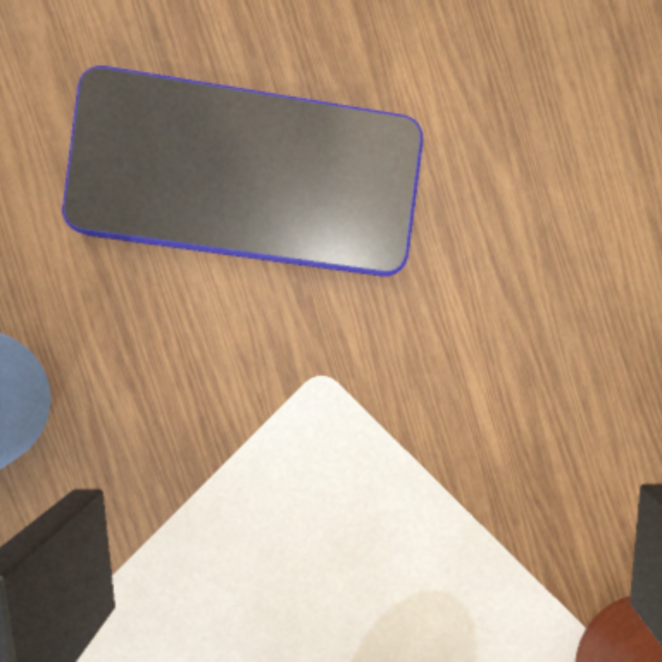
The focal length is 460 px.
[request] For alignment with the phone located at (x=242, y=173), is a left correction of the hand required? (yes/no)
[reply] Yes.
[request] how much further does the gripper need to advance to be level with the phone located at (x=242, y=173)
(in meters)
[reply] The phone located at (x=242, y=173): 0.13 m.
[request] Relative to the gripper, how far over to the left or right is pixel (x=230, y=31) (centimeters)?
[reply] Best guess: 6 cm left.
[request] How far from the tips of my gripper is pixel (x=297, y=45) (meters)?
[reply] It measures 0.21 m.
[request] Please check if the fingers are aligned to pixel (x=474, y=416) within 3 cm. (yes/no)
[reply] No.
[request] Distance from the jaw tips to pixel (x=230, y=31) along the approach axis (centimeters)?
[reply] About 14 cm along the axis.
